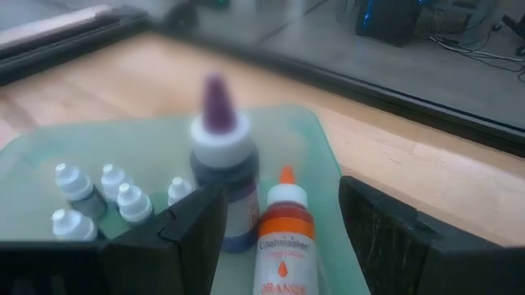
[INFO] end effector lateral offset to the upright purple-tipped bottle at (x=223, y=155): 2.8 cm to the left.
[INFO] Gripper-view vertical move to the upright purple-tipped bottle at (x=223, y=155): Up.
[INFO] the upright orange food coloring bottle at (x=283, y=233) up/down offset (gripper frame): 3.8 cm down.
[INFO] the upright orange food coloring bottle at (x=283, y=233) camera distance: 14.3 cm.
